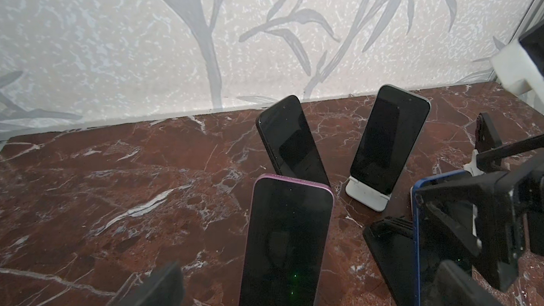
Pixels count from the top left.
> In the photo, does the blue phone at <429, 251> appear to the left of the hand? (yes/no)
no
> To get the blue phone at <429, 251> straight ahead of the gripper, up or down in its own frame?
The gripper should go down.
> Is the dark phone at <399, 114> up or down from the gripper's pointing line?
Move the gripper down.
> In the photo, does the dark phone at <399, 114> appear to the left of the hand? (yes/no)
no
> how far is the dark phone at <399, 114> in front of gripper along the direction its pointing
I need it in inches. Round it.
10 inches from the fingertips.
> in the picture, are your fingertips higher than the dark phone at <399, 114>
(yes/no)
No.
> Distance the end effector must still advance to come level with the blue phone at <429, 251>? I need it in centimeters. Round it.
The blue phone at <429, 251> is 12 centimeters ahead.
